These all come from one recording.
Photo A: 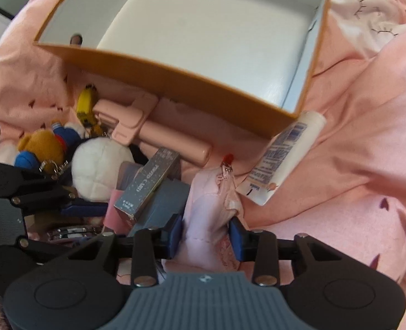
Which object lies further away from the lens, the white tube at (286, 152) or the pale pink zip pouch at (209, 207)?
Depth comparison of the white tube at (286, 152) and the pale pink zip pouch at (209, 207): the farther is the white tube.
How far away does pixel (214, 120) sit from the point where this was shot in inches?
The estimated depth of pixel (214, 120) from the camera is 9.4 in.
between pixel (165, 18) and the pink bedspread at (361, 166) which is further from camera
Seen from the camera, of pixel (165, 18) and the pink bedspread at (361, 166) the further one is pixel (165, 18).
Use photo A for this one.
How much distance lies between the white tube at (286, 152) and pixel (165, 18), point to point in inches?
The 3D distance between the white tube at (286, 152) and pixel (165, 18) comes to 9.9 in.
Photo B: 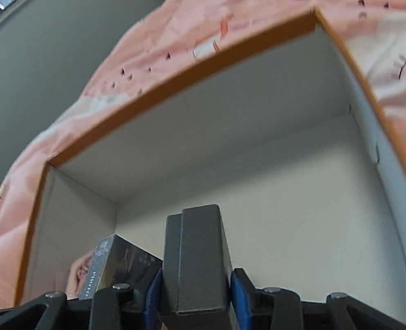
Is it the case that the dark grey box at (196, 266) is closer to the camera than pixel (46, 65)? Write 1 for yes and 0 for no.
1
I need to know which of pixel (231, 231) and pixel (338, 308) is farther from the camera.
Given pixel (231, 231) and pixel (338, 308), the farther one from the lens is pixel (231, 231).
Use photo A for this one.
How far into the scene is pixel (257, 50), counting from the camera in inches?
Pixel (257, 50) sits 8.7 in from the camera.
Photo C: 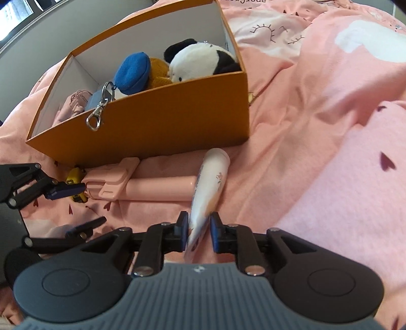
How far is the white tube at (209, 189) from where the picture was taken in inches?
Looking through the camera, the white tube at (209, 189) is about 6.0 in away.
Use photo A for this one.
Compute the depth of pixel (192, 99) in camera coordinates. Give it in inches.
The camera depth at pixel (192, 99) is 7.6 in.
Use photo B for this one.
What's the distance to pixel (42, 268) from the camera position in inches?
In camera coordinates, pixel (42, 268) has a depth of 9.9 in.
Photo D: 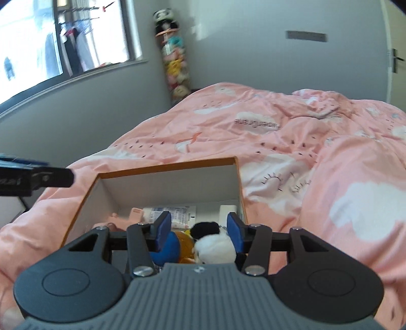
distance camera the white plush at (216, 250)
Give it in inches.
Along the camera's viewing axis, the white plush at (216, 250) is 8.3 in out.
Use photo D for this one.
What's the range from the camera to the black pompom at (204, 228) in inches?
Along the camera's viewing axis, the black pompom at (204, 228) is 9.7 in out.
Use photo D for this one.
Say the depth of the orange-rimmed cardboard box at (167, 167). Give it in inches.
The range from the camera to the orange-rimmed cardboard box at (167, 167) is 14.1 in.
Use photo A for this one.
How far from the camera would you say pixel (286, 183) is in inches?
The estimated depth of pixel (286, 183) from the camera is 7.2 in.
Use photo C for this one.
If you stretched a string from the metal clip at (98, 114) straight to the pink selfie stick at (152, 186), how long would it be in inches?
Measured in 3D, the distance from the metal clip at (98, 114) to the pink selfie stick at (152, 186) is 4.1 in.
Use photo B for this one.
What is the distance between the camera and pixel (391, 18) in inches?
The distance from the camera to pixel (391, 18) is 10.1 in.
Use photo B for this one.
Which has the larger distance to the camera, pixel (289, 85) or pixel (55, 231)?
From the camera's viewpoint, the farther of pixel (289, 85) and pixel (55, 231) is pixel (55, 231).
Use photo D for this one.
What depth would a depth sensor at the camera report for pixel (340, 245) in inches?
Looking through the camera, pixel (340, 245) is about 7.2 in away.
